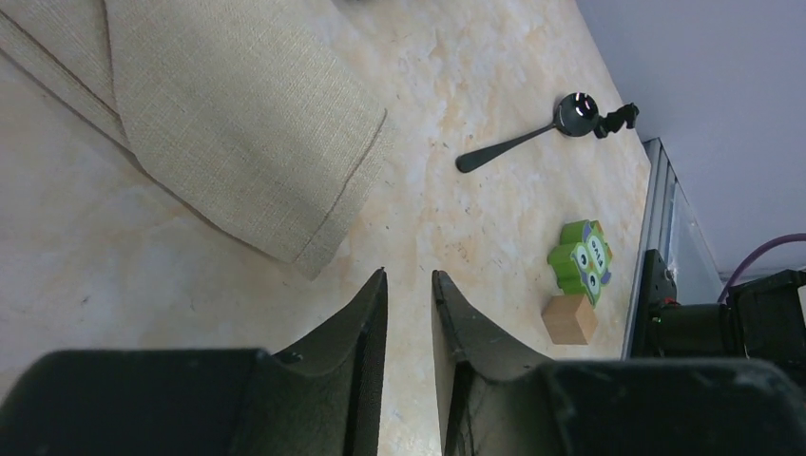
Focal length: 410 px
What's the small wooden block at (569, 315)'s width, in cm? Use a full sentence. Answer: In reality, the small wooden block at (569, 315) is 3.5 cm wide.
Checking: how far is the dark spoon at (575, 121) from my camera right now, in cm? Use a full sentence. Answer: Relative to the camera, the dark spoon at (575, 121) sits at a depth of 36.2 cm.
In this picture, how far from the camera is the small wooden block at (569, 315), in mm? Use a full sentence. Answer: The z-distance from the camera to the small wooden block at (569, 315) is 273 mm.
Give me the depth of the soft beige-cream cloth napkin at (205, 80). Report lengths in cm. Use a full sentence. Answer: In this image, the depth of the soft beige-cream cloth napkin at (205, 80) is roughly 13.8 cm.
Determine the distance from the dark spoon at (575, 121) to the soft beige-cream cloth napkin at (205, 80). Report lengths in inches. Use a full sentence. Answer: Taking depth into account, the dark spoon at (575, 121) and the soft beige-cream cloth napkin at (205, 80) are 12.4 in apart.
